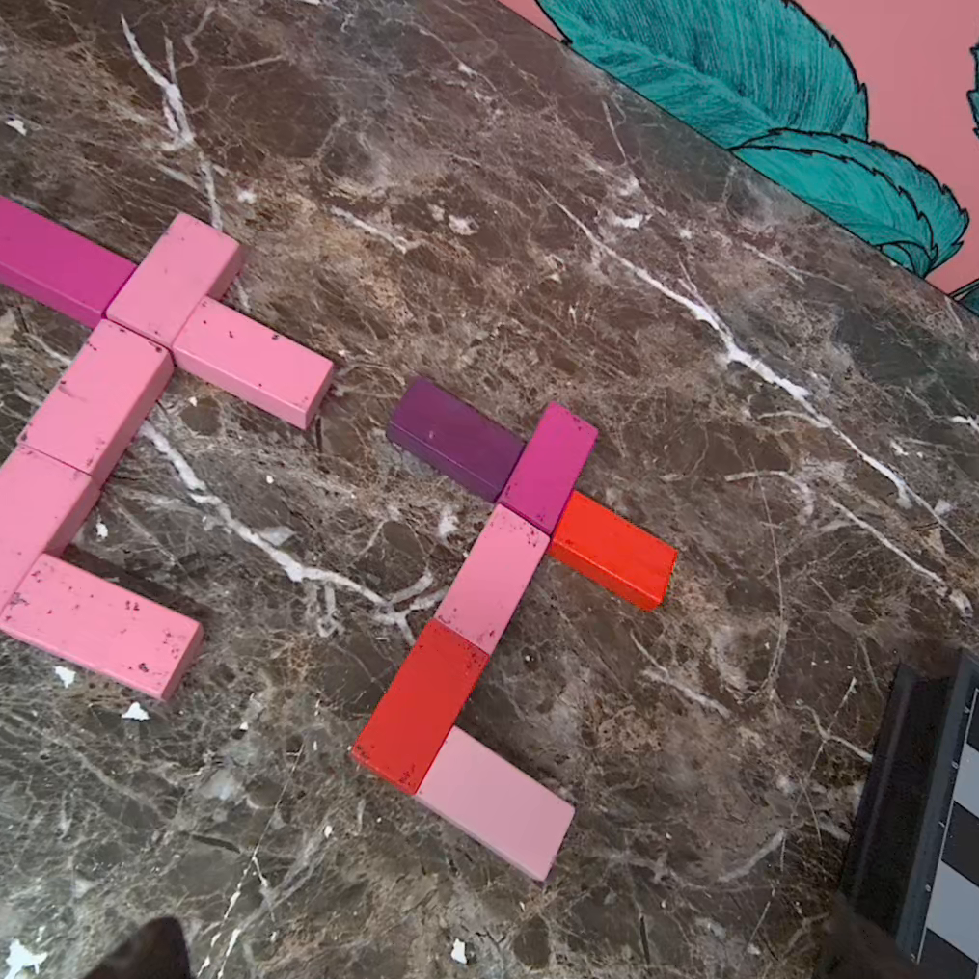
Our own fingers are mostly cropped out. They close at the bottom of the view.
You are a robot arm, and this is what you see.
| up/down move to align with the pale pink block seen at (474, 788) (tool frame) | down by 9.8 centimeters |
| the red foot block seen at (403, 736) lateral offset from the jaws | left by 4.0 centimeters |
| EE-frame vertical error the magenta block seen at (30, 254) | up by 7.9 centimeters |
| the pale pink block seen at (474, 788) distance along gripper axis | 13.4 centimeters |
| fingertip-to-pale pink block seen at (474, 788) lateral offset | left by 1.3 centimeters |
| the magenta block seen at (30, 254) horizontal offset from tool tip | left by 19.8 centimeters |
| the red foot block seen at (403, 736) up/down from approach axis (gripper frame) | down by 8.0 centimeters |
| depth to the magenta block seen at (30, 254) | 26.9 centimeters |
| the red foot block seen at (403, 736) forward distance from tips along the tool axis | 14.1 centimeters |
